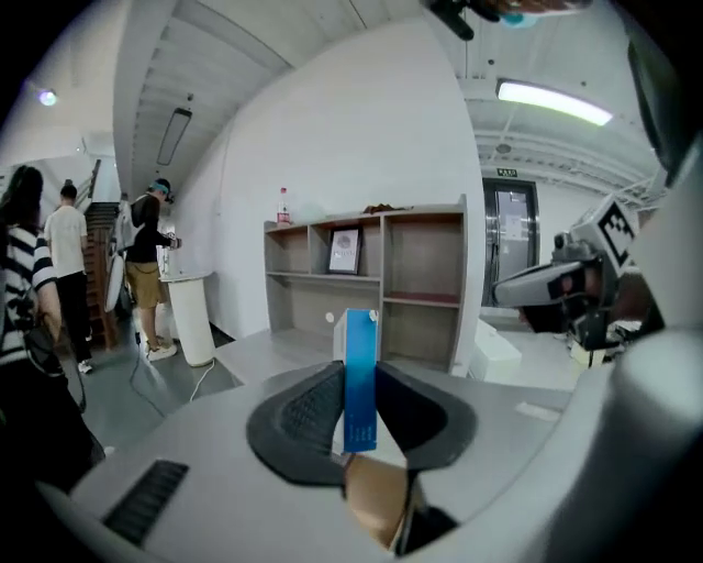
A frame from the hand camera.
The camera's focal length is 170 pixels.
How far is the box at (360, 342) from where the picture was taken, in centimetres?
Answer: around 10.2 cm
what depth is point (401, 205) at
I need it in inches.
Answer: around 24.2 in
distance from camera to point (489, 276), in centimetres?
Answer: around 259.9 cm
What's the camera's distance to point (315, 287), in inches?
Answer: around 33.5 in
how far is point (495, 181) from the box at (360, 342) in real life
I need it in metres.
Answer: around 3.914 m
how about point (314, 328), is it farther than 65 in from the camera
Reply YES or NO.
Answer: NO
